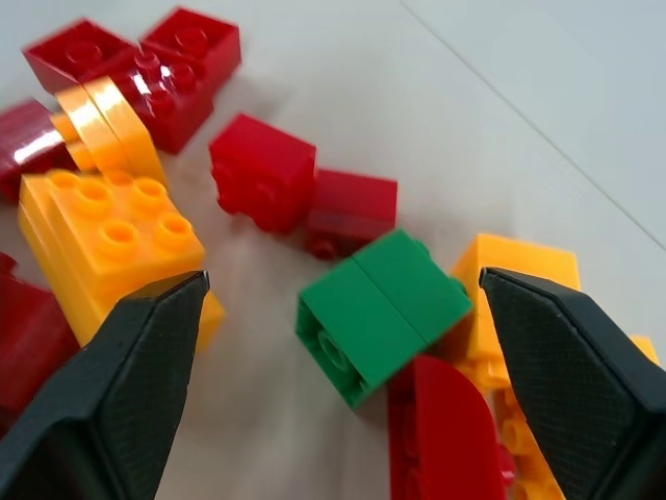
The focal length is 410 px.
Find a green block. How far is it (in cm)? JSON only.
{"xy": [431, 301], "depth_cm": 11.1}
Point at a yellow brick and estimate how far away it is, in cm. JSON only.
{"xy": [132, 134], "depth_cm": 12.4}
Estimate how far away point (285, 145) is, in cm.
13.2
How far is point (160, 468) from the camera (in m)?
0.07
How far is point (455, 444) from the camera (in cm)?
9.2
